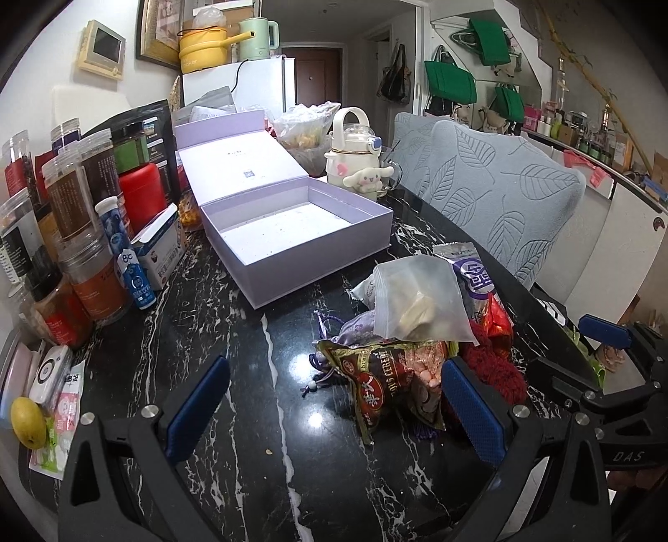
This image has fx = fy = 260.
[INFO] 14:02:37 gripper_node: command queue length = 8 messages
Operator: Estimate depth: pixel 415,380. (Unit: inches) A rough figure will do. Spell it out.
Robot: Six inches.
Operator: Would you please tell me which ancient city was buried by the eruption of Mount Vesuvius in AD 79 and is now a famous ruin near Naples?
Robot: Pompeii
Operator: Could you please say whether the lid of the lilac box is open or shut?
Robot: The lid of the lilac box is open.
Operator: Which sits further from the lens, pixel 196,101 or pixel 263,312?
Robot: Pixel 196,101.
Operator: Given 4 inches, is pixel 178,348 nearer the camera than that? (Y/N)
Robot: N.
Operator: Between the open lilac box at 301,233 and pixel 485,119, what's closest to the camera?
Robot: The open lilac box at 301,233.
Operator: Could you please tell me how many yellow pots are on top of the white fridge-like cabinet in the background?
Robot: There is one yellow pot.
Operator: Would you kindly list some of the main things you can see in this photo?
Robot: I can see a black marbled table, a lilac box, spice jars, a white kettle-shaped item, snack packets, a patterned chair and green bags.
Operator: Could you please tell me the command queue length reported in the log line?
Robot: The reported command queue length is 8 messages.
